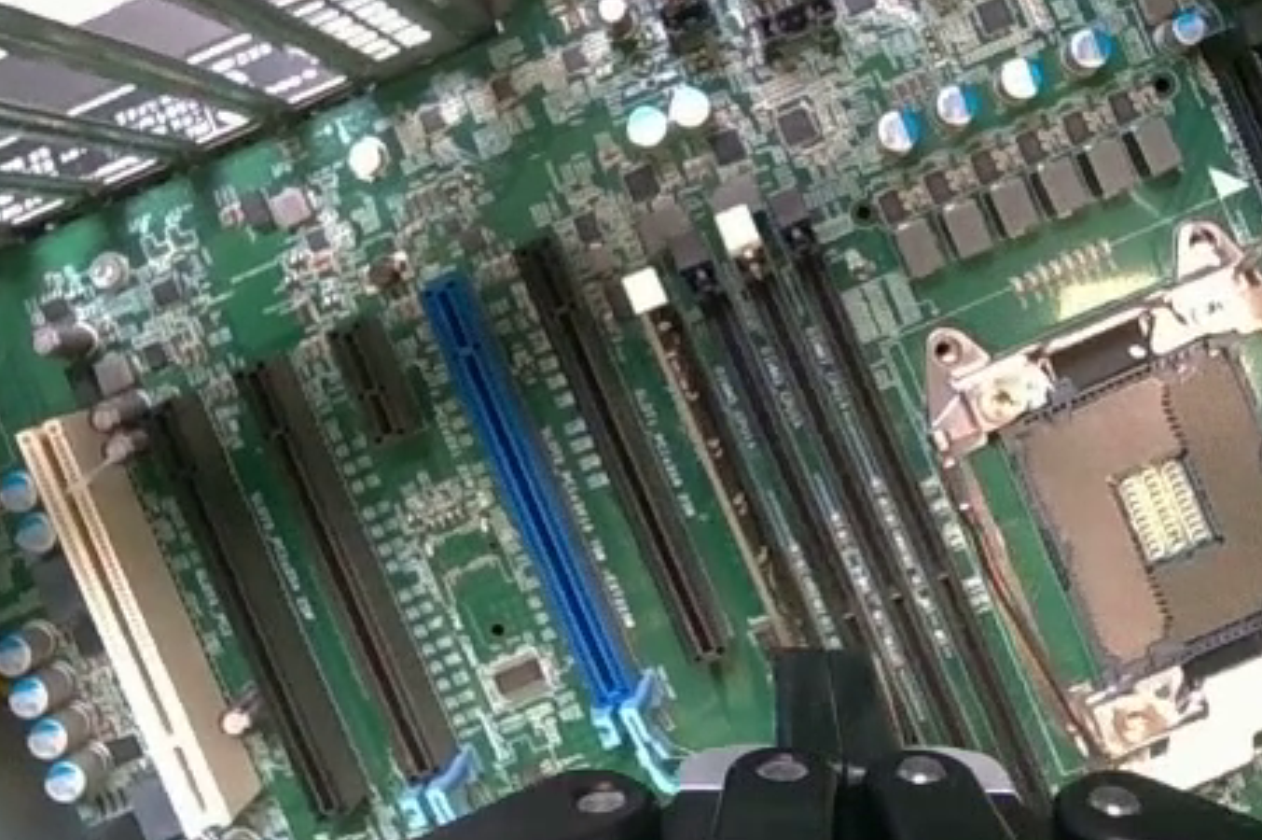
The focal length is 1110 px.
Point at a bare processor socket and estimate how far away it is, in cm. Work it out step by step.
Location: (1165, 516)
Edges: (1114, 387), (1224, 641)
Size in the image = √((1224 − 1114)² + (641 − 387)²) = 277 px
Real size ≈ 5.7 cm
Depth = focal length × real size ÷ size in the image = 1110 × 5.7 ÷ 277 = 22.8 cm
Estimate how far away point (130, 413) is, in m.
0.22
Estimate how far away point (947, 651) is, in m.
0.23
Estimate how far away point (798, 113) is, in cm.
22.6
